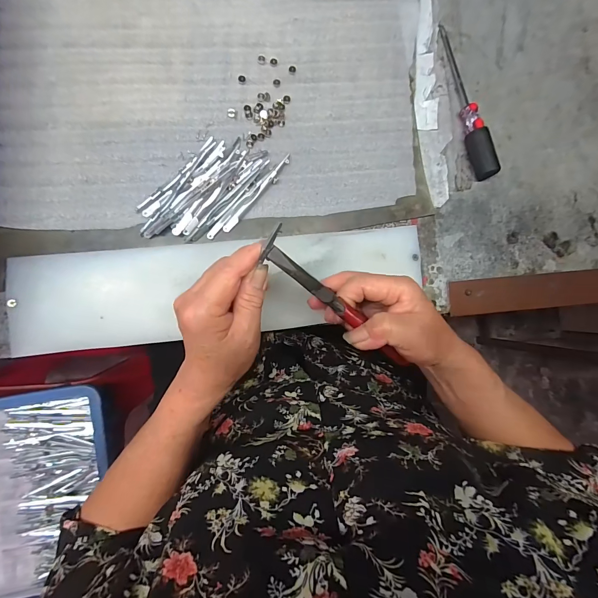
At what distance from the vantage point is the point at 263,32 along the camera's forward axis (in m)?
0.34

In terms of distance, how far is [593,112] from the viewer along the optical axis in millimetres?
385

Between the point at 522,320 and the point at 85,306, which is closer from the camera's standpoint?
the point at 85,306

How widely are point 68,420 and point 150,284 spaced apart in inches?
10.37

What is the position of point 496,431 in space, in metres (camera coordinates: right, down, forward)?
(0.173, 0.116, 0.279)

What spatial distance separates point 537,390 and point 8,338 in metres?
1.40

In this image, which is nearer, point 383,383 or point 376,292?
point 376,292

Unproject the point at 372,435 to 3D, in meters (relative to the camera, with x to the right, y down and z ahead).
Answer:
(0.060, 0.110, 0.258)

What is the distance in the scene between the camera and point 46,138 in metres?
0.32

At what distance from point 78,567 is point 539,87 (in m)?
0.65

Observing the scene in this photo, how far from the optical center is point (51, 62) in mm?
322

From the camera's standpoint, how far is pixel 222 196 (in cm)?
32.0

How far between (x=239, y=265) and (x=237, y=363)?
0.234 ft

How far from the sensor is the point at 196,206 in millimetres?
313

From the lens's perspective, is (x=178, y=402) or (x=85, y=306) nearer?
(x=178, y=402)

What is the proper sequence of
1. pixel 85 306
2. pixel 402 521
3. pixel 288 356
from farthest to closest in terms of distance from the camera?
pixel 288 356 > pixel 85 306 > pixel 402 521

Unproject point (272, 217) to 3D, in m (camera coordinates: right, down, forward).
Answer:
(-0.028, -0.086, 0.339)

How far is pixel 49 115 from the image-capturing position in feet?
1.05

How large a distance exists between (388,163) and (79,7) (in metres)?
0.35

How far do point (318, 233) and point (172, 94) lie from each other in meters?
0.21

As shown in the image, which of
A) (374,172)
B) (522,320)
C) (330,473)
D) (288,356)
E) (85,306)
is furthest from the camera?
(522,320)

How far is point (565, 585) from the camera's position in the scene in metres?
0.15

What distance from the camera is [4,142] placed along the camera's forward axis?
0.31 metres
